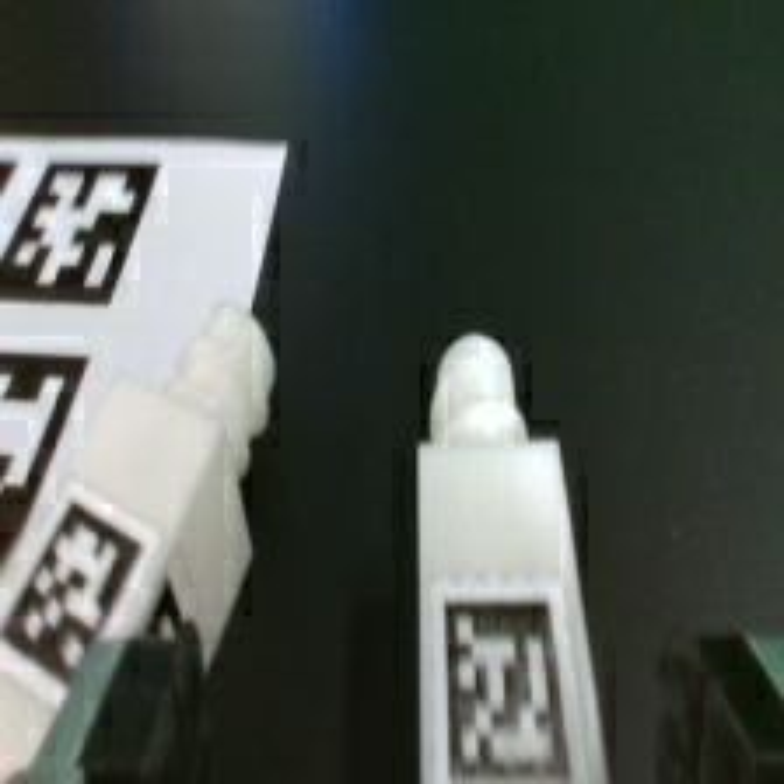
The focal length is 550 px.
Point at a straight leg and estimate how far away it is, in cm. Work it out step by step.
Location: (491, 579)
Edges: (418, 562), (575, 559)
Apparent size = √((575 − 418)² + (562 − 559)²) = 157 px
Actual size ≈ 3.0 cm
Distance from the camera = focal length × actual size ÷ apparent size = 550 × 3.0 ÷ 157 = 10.5 cm
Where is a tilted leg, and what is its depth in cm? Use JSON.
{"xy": [159, 526], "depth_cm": 11.4}
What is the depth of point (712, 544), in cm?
14.3
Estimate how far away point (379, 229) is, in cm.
20.1
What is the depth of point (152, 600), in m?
0.111
